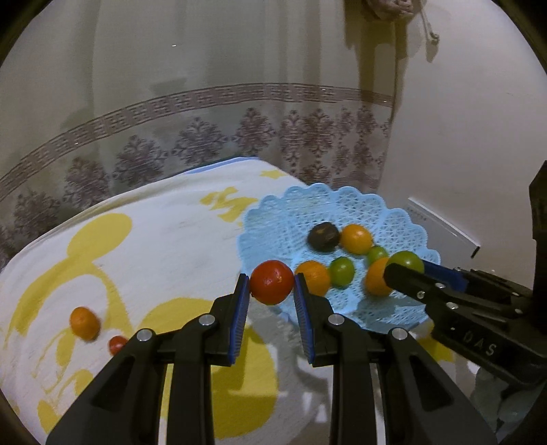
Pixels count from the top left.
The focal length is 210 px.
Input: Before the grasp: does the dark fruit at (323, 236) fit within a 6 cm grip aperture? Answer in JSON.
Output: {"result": true}
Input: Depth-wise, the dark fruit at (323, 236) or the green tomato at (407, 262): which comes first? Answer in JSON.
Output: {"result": "green tomato"}
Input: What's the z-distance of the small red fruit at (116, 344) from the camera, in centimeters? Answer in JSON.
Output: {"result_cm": 13.7}
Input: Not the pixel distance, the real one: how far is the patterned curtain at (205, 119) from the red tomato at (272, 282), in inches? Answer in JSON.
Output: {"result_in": 18.5}
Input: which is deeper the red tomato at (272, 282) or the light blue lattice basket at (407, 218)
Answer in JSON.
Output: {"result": "light blue lattice basket"}
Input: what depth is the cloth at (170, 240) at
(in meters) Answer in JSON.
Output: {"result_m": 0.275}
